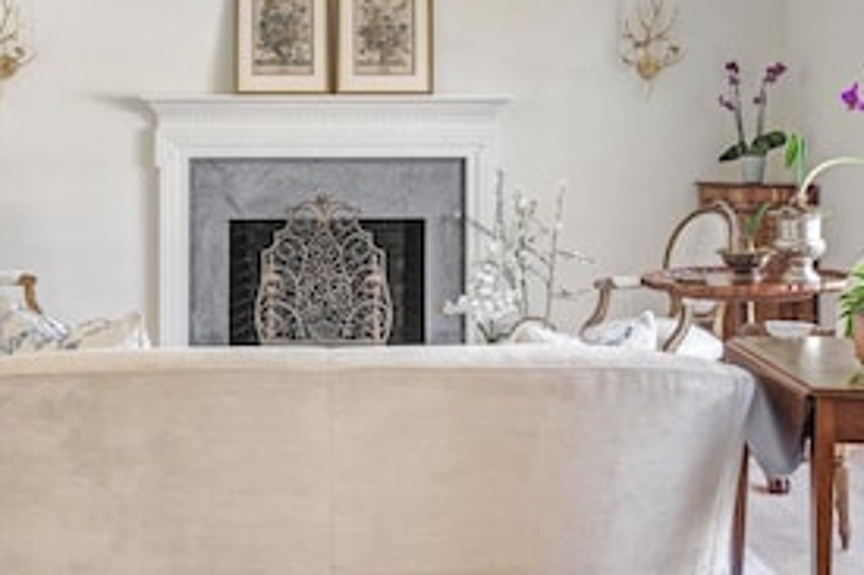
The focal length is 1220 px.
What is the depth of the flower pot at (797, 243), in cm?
414.8
